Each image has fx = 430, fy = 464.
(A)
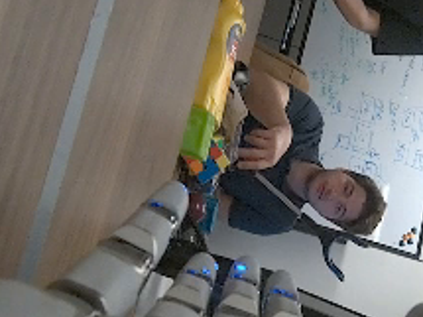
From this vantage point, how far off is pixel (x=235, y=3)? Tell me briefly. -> Around 67.5 centimeters.
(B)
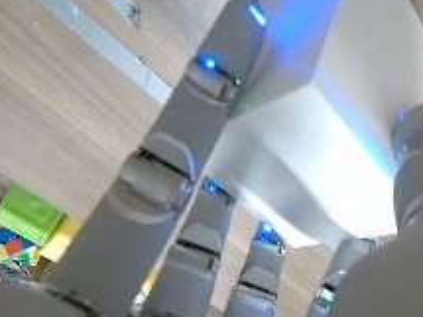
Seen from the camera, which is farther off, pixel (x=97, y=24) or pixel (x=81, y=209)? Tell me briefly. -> That would be pixel (x=81, y=209).
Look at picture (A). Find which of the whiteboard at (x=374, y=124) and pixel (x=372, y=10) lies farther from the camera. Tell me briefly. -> The whiteboard at (x=374, y=124) is the more distant one.
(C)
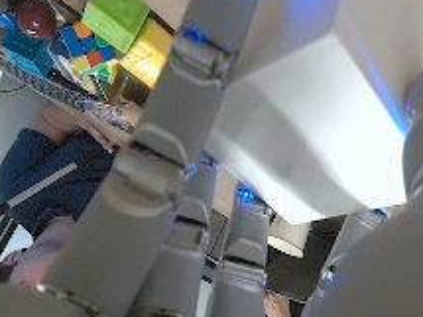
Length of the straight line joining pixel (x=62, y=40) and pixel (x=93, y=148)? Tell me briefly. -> Estimated: 70.4 centimeters.
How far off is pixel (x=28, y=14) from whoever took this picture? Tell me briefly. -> Around 71.9 centimeters.
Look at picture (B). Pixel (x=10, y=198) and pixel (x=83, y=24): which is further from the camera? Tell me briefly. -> Pixel (x=10, y=198) is the more distant one.
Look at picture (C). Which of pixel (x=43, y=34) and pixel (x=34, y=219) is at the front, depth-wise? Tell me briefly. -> Pixel (x=43, y=34).
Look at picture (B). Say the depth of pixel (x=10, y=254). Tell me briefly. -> 62.8 centimeters.
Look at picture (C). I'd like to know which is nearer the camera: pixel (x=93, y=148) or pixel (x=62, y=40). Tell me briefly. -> Going with pixel (x=62, y=40).
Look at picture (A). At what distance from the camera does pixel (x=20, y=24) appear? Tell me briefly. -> The camera is 21.2 centimeters from pixel (x=20, y=24).
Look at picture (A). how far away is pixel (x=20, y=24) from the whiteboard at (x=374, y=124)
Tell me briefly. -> Just about 202.4 centimeters.
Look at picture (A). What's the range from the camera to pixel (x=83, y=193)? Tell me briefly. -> Estimated at 30.2 centimeters.
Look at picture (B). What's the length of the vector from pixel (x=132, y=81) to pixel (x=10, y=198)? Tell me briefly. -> Close to 31.1 centimeters.
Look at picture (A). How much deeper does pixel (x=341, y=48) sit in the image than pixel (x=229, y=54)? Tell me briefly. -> Close to 148.0 centimeters.
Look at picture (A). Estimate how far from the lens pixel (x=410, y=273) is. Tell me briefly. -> Its depth is about 213.6 centimeters.
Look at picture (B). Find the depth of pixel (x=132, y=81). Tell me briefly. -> Looks like 26.2 centimeters.
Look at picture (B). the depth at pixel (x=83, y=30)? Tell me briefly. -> I'd say 25.0 centimeters.
